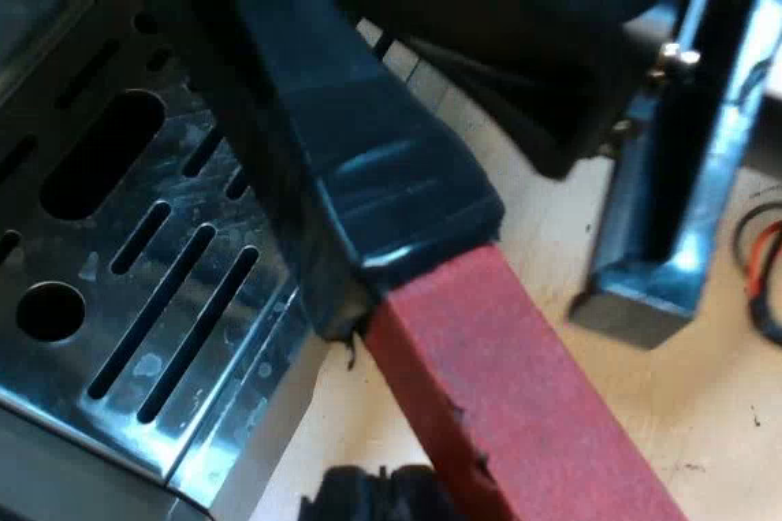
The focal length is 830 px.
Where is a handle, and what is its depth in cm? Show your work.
Location: (454, 308)
Endpoints: (452, 484), (591, 386)
Size in the image = √((591 − 452)² + (484 − 386)²) = 170 px
Physical size ≈ 2.2 cm
Distance from the camera = focal length × physical size / size in the image = 830 × 2.2 / 170 = 10.7 cm
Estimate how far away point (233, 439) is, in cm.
24.0
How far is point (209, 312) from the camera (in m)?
0.251
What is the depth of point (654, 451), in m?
0.324
